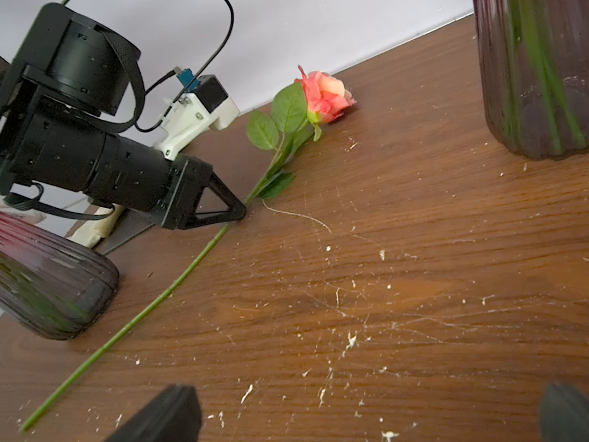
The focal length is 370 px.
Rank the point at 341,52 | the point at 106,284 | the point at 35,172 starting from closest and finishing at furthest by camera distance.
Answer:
1. the point at 35,172
2. the point at 106,284
3. the point at 341,52

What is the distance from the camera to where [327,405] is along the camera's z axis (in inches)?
9.90

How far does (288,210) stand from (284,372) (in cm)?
17.4

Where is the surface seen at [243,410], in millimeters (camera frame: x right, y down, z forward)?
(-34, 129, 292)

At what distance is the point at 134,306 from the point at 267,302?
0.22 metres

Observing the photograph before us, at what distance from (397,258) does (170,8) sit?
1.823 feet

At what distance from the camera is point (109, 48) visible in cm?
32.6

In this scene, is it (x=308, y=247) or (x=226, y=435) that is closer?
(x=226, y=435)

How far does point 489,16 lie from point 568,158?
0.374 feet

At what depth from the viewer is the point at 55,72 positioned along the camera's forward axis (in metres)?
0.31

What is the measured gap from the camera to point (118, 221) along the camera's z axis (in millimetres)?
704

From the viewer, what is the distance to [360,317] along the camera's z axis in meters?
0.28

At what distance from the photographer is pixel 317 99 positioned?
0.47 m

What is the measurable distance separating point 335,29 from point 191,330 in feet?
1.44

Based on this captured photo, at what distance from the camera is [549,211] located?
230 millimetres

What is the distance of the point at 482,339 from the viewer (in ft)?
0.69

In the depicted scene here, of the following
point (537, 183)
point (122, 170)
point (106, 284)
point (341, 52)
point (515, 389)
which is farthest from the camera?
point (341, 52)

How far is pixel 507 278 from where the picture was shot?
223 millimetres

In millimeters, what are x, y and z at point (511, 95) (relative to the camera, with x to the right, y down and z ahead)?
(151, -81, 233)

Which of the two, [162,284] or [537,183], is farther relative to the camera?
[162,284]

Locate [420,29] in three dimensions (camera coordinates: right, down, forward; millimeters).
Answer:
(187, -265, 512)

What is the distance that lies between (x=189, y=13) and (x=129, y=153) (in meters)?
0.36

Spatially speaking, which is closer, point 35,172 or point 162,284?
point 35,172
